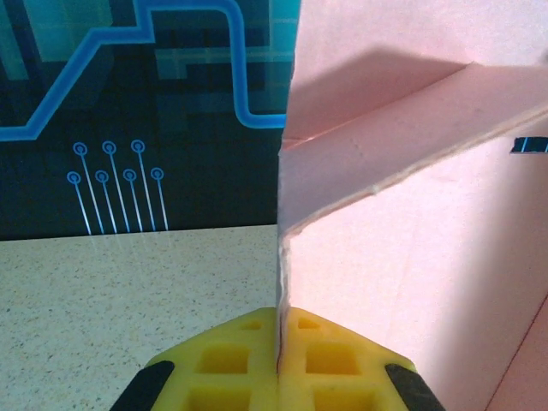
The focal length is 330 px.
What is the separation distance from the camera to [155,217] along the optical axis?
47.7 centimetres

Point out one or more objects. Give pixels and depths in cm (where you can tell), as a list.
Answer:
- dark blue patterned back wall (128, 103): 40.8 cm
- pink panels (411, 214)

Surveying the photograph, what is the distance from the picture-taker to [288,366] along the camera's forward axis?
62 mm

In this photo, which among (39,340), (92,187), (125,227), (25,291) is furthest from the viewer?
(125,227)

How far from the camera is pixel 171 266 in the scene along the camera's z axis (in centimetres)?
40.7

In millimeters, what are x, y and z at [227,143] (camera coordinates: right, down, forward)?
(-61, -81, 439)

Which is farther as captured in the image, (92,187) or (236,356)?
(92,187)

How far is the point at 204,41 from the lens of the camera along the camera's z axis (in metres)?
0.385

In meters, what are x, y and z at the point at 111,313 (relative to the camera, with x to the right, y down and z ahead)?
(-0.166, 0.112, 0.339)

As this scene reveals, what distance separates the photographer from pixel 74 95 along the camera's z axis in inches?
15.69

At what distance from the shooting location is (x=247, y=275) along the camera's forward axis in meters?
0.391

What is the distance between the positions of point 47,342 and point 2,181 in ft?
0.829

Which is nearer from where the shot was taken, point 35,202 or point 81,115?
point 81,115

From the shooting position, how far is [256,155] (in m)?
0.449

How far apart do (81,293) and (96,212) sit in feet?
0.451

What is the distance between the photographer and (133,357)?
0.292 m

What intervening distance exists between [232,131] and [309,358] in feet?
1.281

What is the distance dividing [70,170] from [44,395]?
0.277 metres
